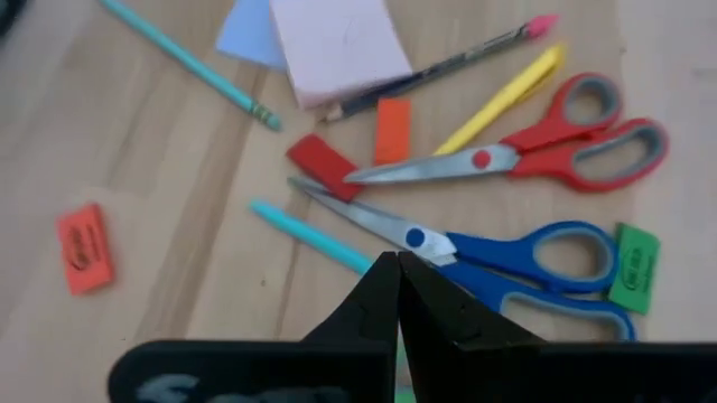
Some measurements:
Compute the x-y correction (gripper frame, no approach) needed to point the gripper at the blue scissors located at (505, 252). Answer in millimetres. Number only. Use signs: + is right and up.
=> 66, -36
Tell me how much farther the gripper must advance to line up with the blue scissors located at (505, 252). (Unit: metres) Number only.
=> 0.074
